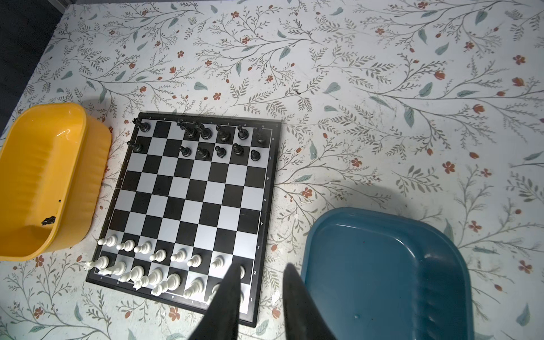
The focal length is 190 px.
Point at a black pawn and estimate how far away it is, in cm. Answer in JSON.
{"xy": [220, 150], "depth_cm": 30.8}
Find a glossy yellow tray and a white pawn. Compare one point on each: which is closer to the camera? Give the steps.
Glossy yellow tray: at (53, 152), depth: about 39.7 cm
White pawn: at (159, 255), depth: about 28.8 cm
Comparison: 28.8 < 39.7
Closer to the camera: white pawn
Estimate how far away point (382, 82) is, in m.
0.33
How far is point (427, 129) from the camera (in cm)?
30.1
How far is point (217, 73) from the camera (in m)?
0.39
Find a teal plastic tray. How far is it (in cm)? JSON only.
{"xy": [384, 274], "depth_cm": 25.8}
